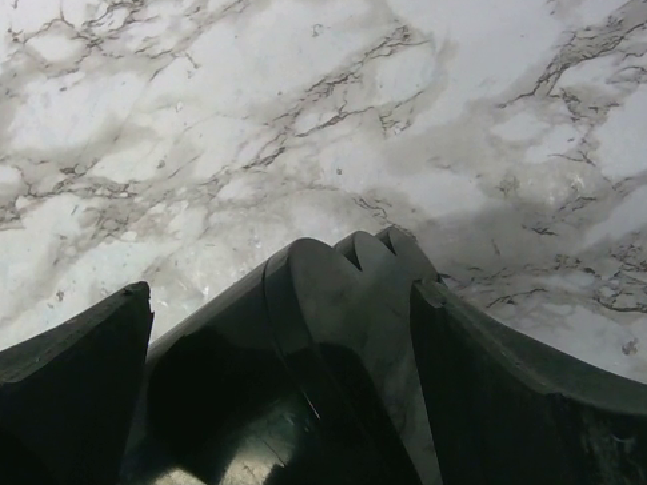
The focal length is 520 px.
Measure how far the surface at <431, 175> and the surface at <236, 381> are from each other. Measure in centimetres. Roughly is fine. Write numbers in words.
nineteen centimetres
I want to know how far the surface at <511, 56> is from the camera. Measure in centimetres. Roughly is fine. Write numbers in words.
twenty-seven centimetres
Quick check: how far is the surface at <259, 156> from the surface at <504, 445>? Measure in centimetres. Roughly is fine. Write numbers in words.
twenty-six centimetres
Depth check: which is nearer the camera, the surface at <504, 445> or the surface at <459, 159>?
the surface at <504, 445>
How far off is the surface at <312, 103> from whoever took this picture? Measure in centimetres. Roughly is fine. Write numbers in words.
thirty-one centimetres
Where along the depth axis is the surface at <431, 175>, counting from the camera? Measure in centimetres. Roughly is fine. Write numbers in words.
twenty-nine centimetres
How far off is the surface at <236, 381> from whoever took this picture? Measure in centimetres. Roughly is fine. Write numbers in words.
thirteen centimetres
